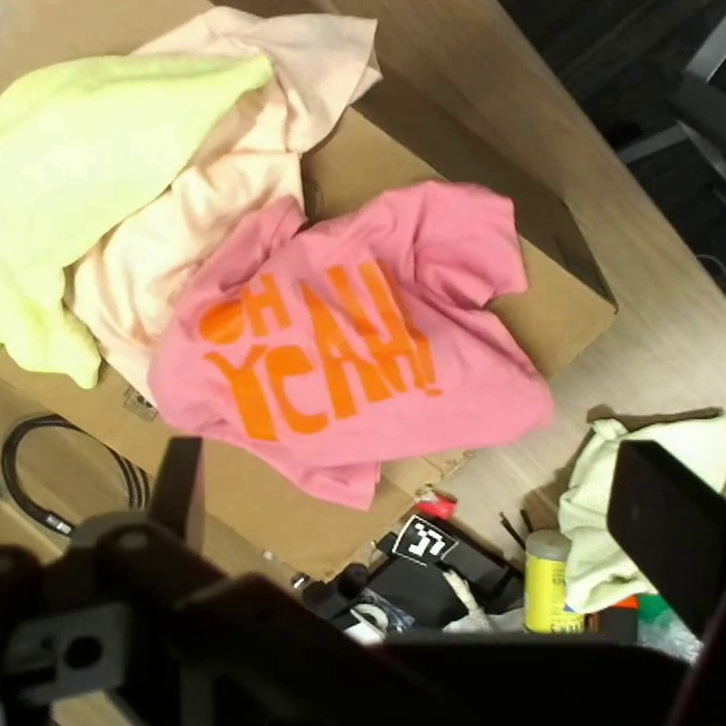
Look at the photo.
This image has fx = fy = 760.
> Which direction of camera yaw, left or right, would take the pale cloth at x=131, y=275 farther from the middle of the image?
right
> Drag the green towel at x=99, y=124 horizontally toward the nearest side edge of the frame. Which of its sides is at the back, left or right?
right
